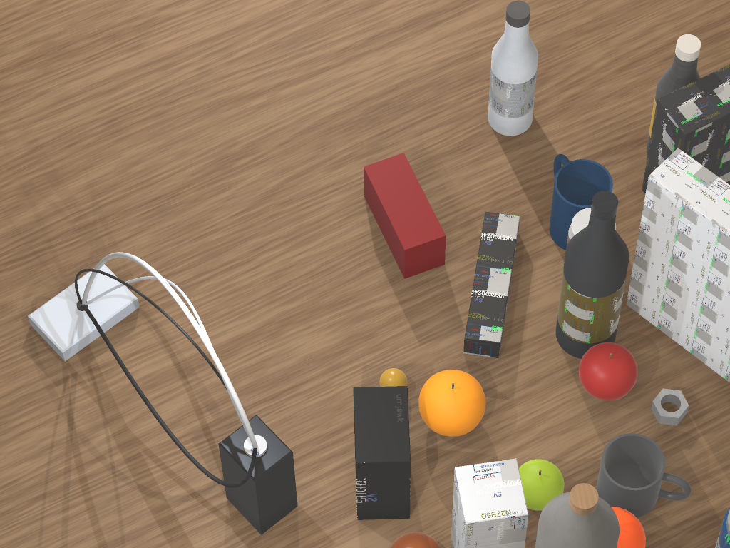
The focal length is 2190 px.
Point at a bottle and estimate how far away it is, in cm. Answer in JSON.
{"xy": [513, 74], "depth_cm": 281.2}
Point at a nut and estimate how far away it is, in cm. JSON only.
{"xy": [674, 399], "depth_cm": 270.5}
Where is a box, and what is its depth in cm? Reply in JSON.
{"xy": [489, 506], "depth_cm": 243.0}
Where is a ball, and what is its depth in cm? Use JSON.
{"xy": [393, 378], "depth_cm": 269.8}
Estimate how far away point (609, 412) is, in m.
2.707
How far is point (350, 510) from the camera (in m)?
2.642
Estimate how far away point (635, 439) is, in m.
2.613
